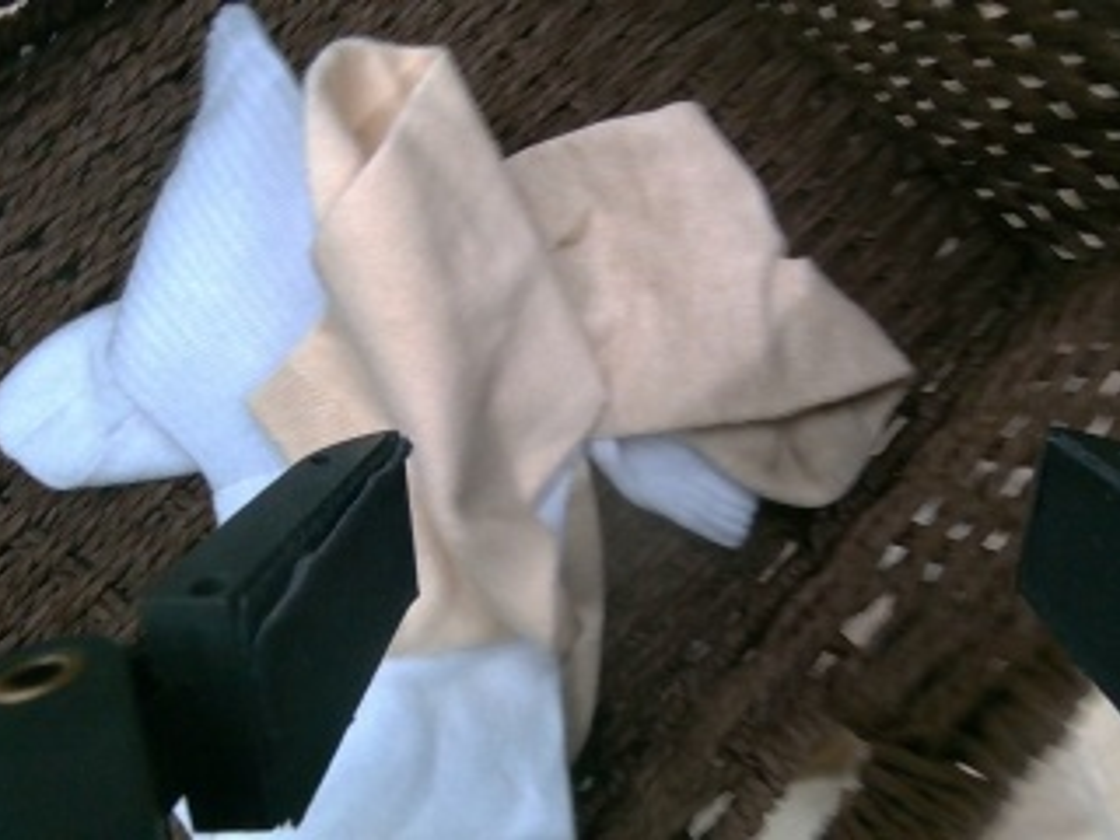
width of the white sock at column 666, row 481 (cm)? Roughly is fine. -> About 2 cm.
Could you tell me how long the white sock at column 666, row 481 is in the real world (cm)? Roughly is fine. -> About 5 cm.
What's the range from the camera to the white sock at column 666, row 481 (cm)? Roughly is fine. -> About 20 cm.
